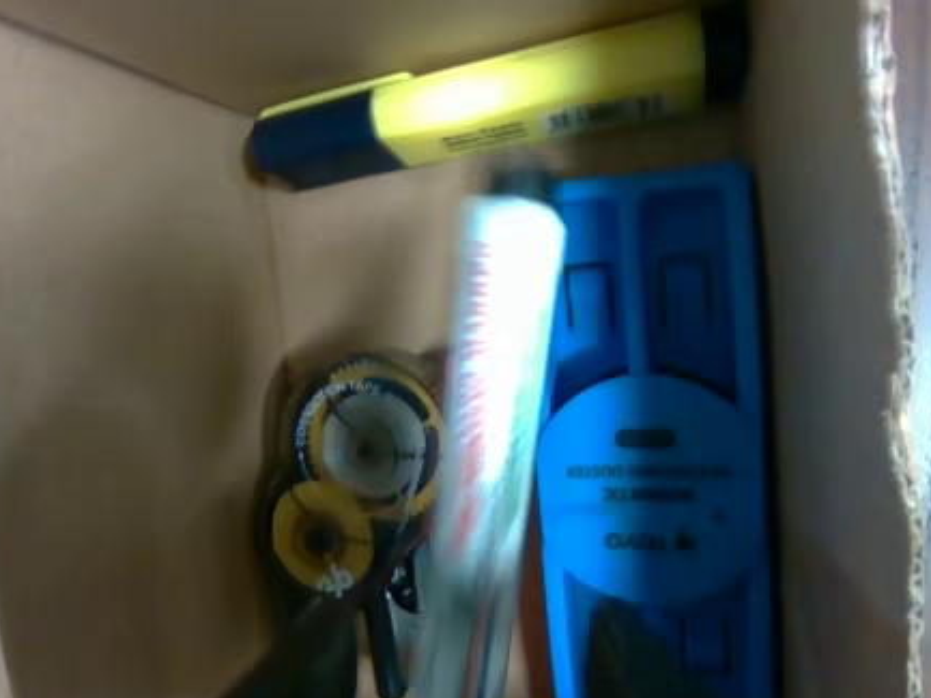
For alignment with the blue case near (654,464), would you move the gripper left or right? right
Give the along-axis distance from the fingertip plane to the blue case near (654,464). 6.1 centimeters
